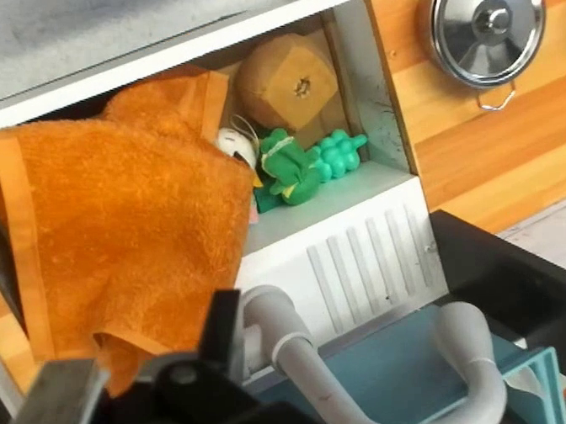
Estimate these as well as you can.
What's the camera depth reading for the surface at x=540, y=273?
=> 0.402 meters
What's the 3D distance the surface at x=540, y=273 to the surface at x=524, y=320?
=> 0.046 meters
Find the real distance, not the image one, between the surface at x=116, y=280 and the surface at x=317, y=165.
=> 0.205 meters
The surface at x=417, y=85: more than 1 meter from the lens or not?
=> no
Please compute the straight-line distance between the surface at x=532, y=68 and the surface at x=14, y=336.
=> 0.447 meters
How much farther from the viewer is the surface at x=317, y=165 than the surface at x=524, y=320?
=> 0.112 meters
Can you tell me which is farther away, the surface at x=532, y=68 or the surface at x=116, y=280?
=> the surface at x=532, y=68
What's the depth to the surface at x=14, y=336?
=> 0.428 meters
